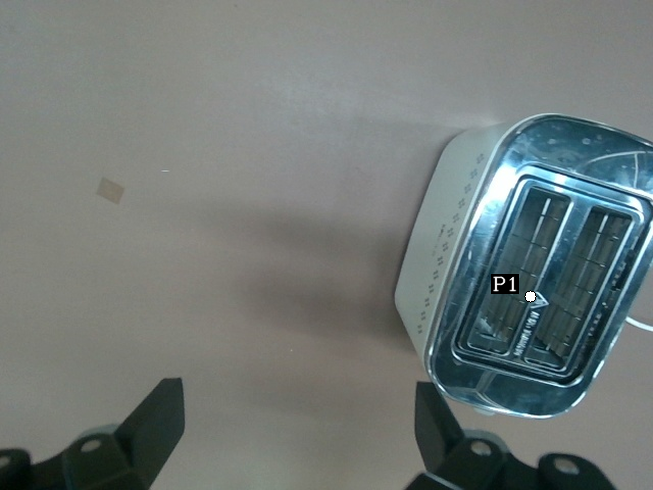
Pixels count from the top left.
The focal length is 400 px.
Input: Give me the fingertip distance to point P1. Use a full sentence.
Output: Measured from the fingertips, point P1 is 9.3 inches away.
